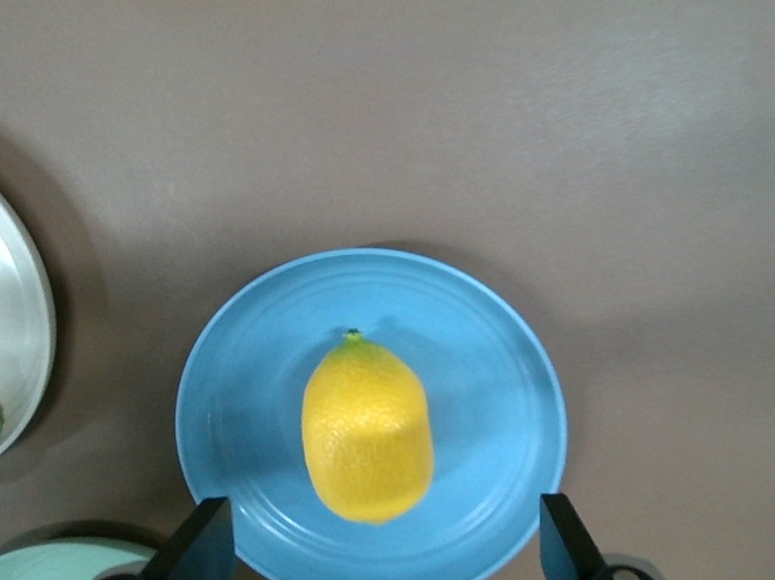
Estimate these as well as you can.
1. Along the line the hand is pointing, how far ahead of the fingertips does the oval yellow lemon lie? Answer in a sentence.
The forward offset of the oval yellow lemon from the gripper's fingertips along the approach axis is 5.9 cm.
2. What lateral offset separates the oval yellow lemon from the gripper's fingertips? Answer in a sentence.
The side-to-side move that centers the gripper on the oval yellow lemon is 1.1 cm left.
